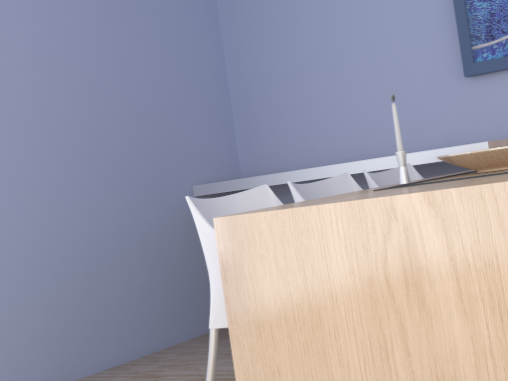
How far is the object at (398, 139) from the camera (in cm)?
333.6
